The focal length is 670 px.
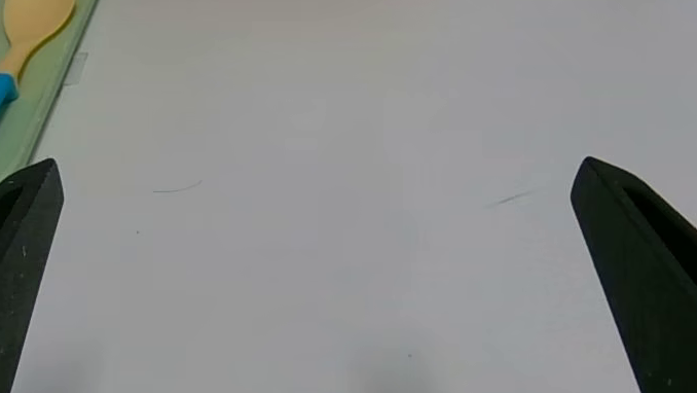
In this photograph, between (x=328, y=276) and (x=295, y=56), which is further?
(x=295, y=56)

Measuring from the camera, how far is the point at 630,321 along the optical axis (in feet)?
0.368

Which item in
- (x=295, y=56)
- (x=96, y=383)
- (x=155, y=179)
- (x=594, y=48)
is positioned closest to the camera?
(x=96, y=383)

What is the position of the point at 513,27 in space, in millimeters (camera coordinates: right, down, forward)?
(87, -91, 379)

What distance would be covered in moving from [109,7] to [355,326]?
26.2 centimetres

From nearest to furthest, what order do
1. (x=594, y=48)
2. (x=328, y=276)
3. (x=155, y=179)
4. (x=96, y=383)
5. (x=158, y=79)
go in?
(x=96, y=383), (x=328, y=276), (x=155, y=179), (x=158, y=79), (x=594, y=48)

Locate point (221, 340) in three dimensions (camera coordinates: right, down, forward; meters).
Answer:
(-0.040, 0.045, 0.208)

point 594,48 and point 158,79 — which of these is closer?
point 158,79

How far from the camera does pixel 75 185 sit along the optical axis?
257mm

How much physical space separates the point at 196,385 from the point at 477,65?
0.221 meters

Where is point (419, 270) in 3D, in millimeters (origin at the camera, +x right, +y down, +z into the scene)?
(24, 25, 236)

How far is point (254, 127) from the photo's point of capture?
0.292 metres

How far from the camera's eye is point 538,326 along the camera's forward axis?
0.220 metres

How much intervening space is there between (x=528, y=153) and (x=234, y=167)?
0.399 feet

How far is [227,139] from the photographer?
284 millimetres

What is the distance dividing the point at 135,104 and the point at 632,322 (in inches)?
9.58

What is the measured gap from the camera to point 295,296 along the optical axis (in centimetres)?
22.3

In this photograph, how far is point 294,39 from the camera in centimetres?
35.2

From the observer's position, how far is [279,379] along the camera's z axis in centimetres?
19.9

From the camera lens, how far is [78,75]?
0.315 metres

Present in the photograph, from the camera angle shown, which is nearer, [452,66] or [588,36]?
[452,66]

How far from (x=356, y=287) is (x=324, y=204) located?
43mm

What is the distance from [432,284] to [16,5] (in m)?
0.262
